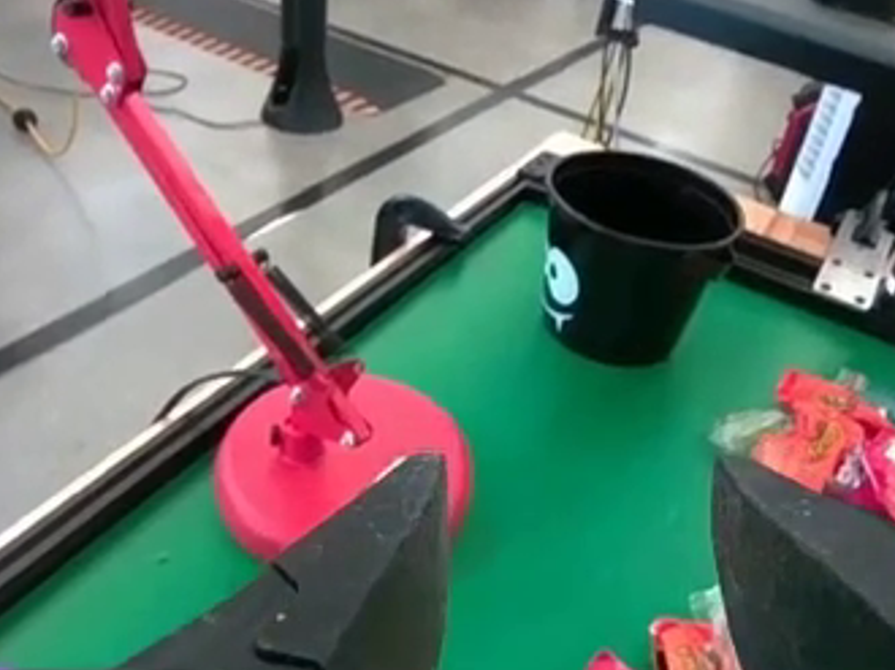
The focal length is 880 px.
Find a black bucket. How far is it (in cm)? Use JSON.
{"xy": [633, 253], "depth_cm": 59.0}
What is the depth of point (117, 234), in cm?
218.9
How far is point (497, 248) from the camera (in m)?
0.770
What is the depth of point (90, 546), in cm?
46.9
